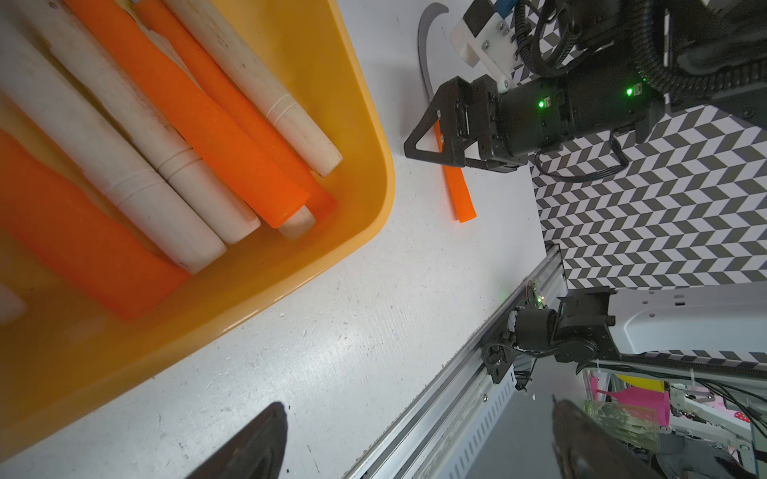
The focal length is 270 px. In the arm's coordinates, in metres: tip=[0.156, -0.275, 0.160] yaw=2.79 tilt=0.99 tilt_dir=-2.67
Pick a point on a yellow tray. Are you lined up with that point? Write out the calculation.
Yellow tray: pixel (81, 350)
Going straight down, the gripper lands at: (259, 354)
Gap right in the picture ≈ -0.084 m
Gap up in the picture ≈ 0.013 m
Picture right, in the arm's axes = (cos(yaw), sin(yaw)) = (cos(2.79), sin(2.79)) = (-0.939, 0.344)
Picture up, in the arm's axes = (-sin(yaw), cos(yaw)) = (-0.344, -0.939)
Move = gap right × picture right + gap up × picture up = -0.084 × (-0.939, 0.344) + 0.013 × (-0.344, -0.939) = (0.074, -0.041) m
Goal = tip + move = (0.156, -0.275) + (0.074, -0.041) = (0.230, -0.316) m
Length of the move = √(0.074² + (-0.041)²) = 0.085 m
Lined up (within 0.02 m)? 0.085 ≥ 0.02, so no
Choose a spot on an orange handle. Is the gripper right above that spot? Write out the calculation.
Orange handle: pixel (201, 120)
Going straight down, the gripper lands at: (259, 354)
Gap right in the picture ≈ -0.055 m
Gap up in the picture ≈ 0.119 m
Picture right, in the arm's axes = (cos(yaw), sin(yaw)) = (cos(2.79), sin(2.79)) = (-0.939, 0.344)
Picture up, in the arm's axes = (-sin(yaw), cos(yaw)) = (-0.344, -0.939)
Move = gap right × picture right + gap up × picture up = -0.055 × (-0.939, 0.344) + 0.119 × (-0.344, -0.939) = (0.011, -0.131) m
Goal = tip + move = (0.156, -0.275) + (0.011, -0.131) = (0.167, -0.406) m
Length of the move = √(0.011² + (-0.131)²) = 0.131 m
Lined up (within 0.02 m)? 0.131 ≥ 0.02, so no
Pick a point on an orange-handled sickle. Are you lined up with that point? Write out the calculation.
Orange-handled sickle: pixel (158, 18)
Going straight down, the gripper lands at: (259, 354)
Gap right in the picture ≈ -0.078 m
Gap up in the picture ≈ 0.177 m
Picture right, in the arm's axes = (cos(yaw), sin(yaw)) = (cos(2.79), sin(2.79)) = (-0.939, 0.344)
Picture up, in the arm's axes = (-sin(yaw), cos(yaw)) = (-0.344, -0.939)
Move = gap right × picture right + gap up × picture up = -0.078 × (-0.939, 0.344) + 0.177 × (-0.344, -0.939) = (0.012, -0.193) m
Goal = tip + move = (0.156, -0.275) + (0.012, -0.193) = (0.168, -0.468) m
Length of the move = √(0.012² + (-0.193)²) = 0.193 m
Lined up (within 0.02 m)? 0.193 ≥ 0.02, so no
